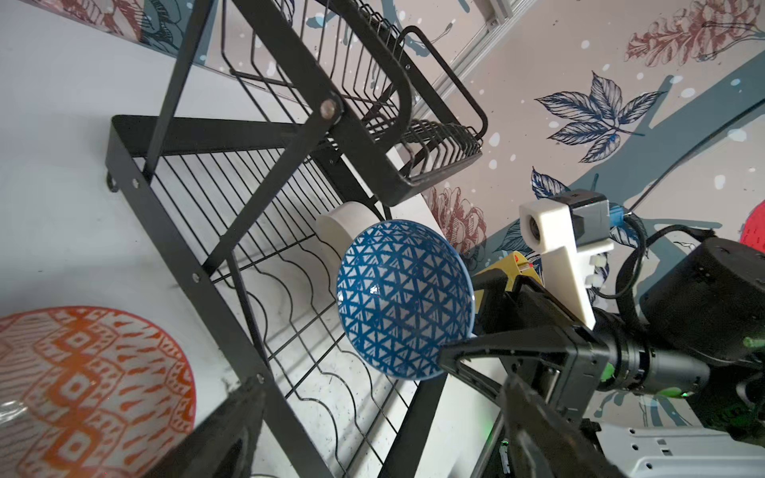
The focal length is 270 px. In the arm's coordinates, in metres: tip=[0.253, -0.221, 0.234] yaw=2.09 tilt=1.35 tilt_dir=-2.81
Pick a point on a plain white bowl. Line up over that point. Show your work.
Plain white bowl: pixel (344, 223)
Spot straight below the gripper: (196, 472)
Gap right in the picture ≈ 0.039 m
Gap up in the picture ≈ 0.205 m
Picture right, in the arm's axes = (cos(yaw), sin(yaw)) = (cos(2.09), sin(2.09)) = (-0.496, 0.868)
Picture up, in the arm's axes = (-sin(yaw), cos(yaw)) = (-0.868, -0.496)
Move = gap right * picture right + gap up * picture up = 0.039 * (-0.496, 0.868) + 0.205 * (-0.868, -0.496) = (-0.197, -0.068) m
New position = tip + move = (0.253, -0.221) + (-0.197, -0.068) = (0.056, -0.289) m
Length of the move = sqrt((-0.197)^2 + (-0.068)^2) = 0.208 m
Lined up to begin with (within 0.02 m)? 0.208 >= 0.02, so no
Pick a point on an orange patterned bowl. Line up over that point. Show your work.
Orange patterned bowl: pixel (83, 388)
Spot straight below the gripper: (196, 472)
Gap right in the picture ≈ -0.089 m
Gap up in the picture ≈ 0.027 m
Picture right, in the arm's axes = (cos(yaw), sin(yaw)) = (cos(2.09), sin(2.09)) = (-0.496, 0.868)
Picture up, in the arm's axes = (-sin(yaw), cos(yaw)) = (-0.868, -0.496)
Move = gap right * picture right + gap up * picture up = -0.089 * (-0.496, 0.868) + 0.027 * (-0.868, -0.496) = (0.021, -0.091) m
New position = tip + move = (0.253, -0.221) + (0.021, -0.091) = (0.274, -0.312) m
Length of the move = sqrt(0.021^2 + (-0.091)^2) = 0.093 m
Lined up to begin with (within 0.02 m)? 0.093 >= 0.02, so no
